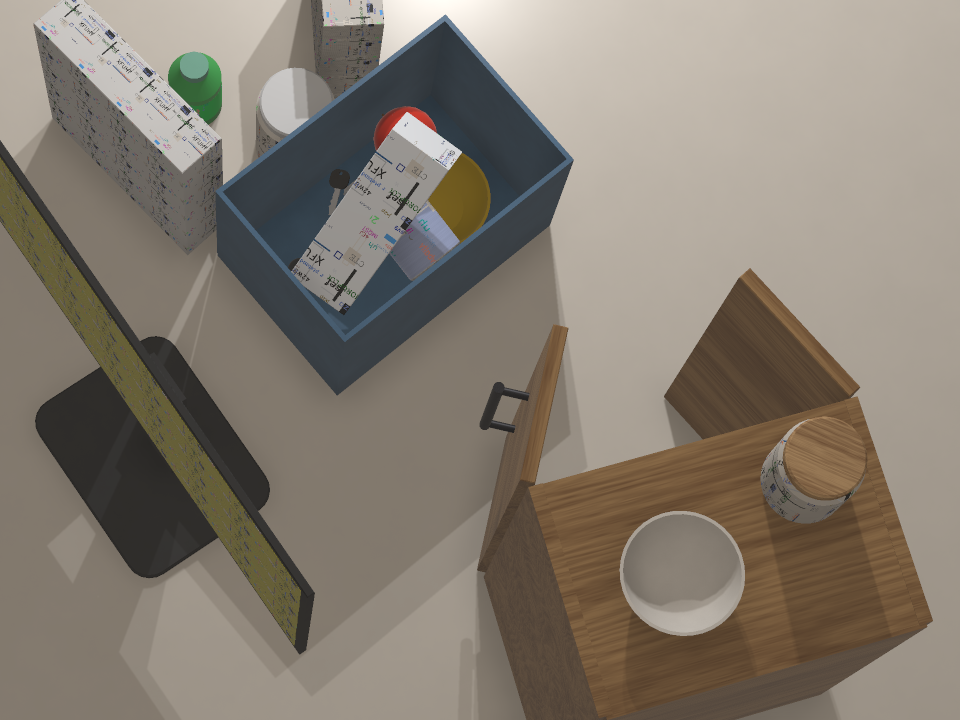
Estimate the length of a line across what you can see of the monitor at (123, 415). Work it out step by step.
True size ≈ 17.0 cm
Opposite edges: (57, 461), (191, 369)
Size in pixels = sqrt((191 - 57)^2 + (461 - 369)^2) = 163 px
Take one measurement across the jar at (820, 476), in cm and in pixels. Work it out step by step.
True size ≈ 7.7 cm
Opposite edges: (782, 438), (845, 501)
Size in pixels = sqrt((845 - 782)^2 + (501 - 438)^2) = 89 px
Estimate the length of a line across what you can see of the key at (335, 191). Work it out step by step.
True size ≈ 4.9 cm
Opposite edges: (330, 214), (341, 170)
Size in pixels = sqrt((341 - 330)^2 + (214 - 170)^2) = 45 px
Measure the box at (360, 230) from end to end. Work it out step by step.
True size ≈ 20.6 cm
Opposite edges: (315, 294), (433, 131)
Size in pixels = sqrt((433 - 315)^2 + (294 - 131)^2) = 201 px
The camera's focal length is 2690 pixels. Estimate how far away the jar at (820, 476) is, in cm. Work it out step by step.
Distance from the camera = focal length * true size / size in pixels = 2690 * 7.7 / 89 = 232.7 cm
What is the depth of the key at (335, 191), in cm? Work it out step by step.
Distance from the camera = focal length * true size / size in pixels = 2690 * 4.9 / 45 = 292.9 cm
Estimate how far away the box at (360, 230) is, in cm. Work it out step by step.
Distance from the camera = focal length * true size / size in pixels = 2690 * 20.6 / 201 = 275.7 cm
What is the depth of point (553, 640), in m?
2.457
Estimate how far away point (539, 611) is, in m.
2.494
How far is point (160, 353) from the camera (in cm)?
282.9
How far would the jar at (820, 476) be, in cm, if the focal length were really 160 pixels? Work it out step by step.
Distance from the camera = focal length * true size / size in pixels = 160 * 7.7 / 89 = 13.8 cm
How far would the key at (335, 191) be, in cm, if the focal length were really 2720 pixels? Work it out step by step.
Distance from the camera = focal length * true size / size in pixels = 2720 * 4.9 / 45 = 296.2 cm
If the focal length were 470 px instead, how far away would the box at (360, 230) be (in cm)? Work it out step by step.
Distance from the camera = focal length * true size / size in pixels = 470 * 20.6 / 201 = 48.2 cm
